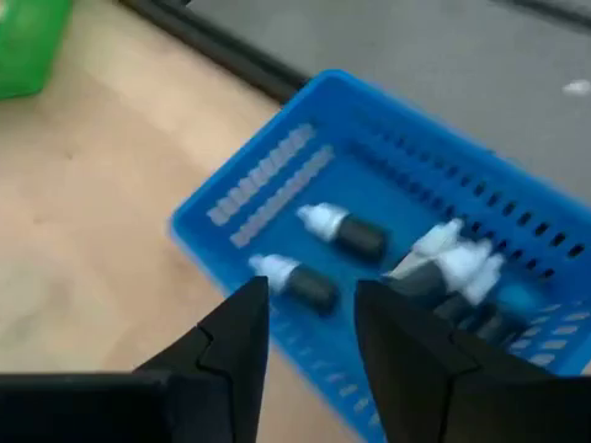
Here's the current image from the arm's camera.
- Work out how far the surface at (281,222) is from the camera's viewpoint. (Unit: mm) Just the number.
= 221
- Would you say the blue bin near (244,185) lies more than 300mm from where the camera is? Reply YES or NO.
= NO
- I want to know how far the blue bin near (244,185) is from the surface at (69,316). (Unit: mm) Just the number.
= 138
- i need the depth for the little bottles near (350,234)
(Unit: mm) Just the number.
= 199
- Need depth of the surface at (234,76) from the camera. (Unit: mm) Just the number.
= 280
- Compute the depth of the surface at (59,314) in camera coordinates. (Unit: mm) Just the number.
= 229
- Who's farther from the camera here, the surface at (251,202) or the surface at (185,191)?
= surface at (185,191)
- Looking at this photo, what's the depth of the surface at (69,316) (mm)? Just the number.
= 228
